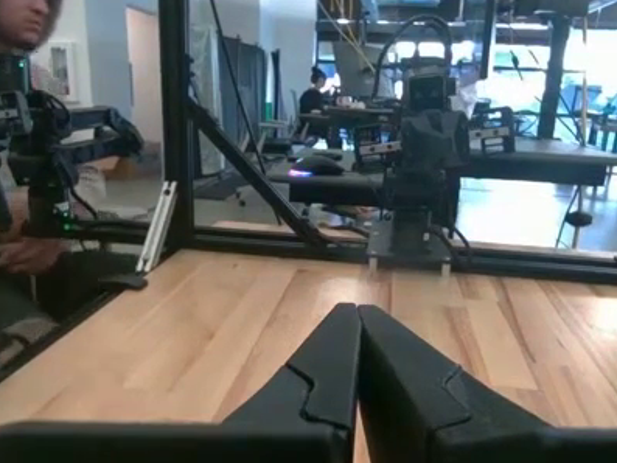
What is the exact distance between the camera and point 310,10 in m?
4.884

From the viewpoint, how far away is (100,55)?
482.1 centimetres

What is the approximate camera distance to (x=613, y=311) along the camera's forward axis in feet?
2.055

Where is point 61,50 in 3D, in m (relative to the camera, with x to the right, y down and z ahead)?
(-2.219, -1.626, 4.551)

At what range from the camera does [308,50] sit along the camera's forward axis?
495.7 cm

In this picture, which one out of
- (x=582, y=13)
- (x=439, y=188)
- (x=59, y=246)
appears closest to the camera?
(x=439, y=188)

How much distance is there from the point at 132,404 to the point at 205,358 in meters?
0.089

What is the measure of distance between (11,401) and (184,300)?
230mm

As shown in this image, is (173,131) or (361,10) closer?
(173,131)

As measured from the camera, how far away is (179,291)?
0.646m

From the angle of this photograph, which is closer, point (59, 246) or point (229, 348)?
point (229, 348)

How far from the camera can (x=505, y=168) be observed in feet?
3.535

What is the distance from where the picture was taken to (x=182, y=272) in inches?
27.91

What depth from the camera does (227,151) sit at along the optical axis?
75.8 centimetres

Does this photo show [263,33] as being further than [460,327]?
Yes

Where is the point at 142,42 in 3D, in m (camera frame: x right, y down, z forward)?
(-1.684, -1.913, 5.132)

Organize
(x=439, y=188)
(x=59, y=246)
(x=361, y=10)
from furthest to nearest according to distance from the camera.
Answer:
(x=361, y=10), (x=59, y=246), (x=439, y=188)

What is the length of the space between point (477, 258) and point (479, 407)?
739 mm

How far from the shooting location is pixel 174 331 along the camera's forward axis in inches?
21.14

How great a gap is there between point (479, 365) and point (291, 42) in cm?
495.5

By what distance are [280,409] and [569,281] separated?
76.9 cm

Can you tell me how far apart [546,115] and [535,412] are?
123.3cm

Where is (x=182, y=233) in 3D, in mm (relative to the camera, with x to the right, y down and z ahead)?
(-199, 4, 801)
